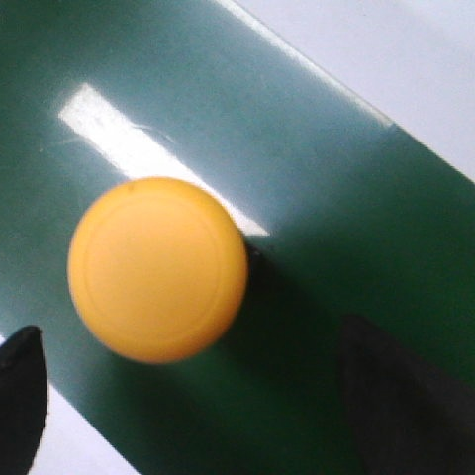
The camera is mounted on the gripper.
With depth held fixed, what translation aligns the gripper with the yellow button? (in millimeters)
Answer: It needs 9 mm to the left and 28 mm up.
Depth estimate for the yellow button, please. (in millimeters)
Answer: 99 mm, roughly.
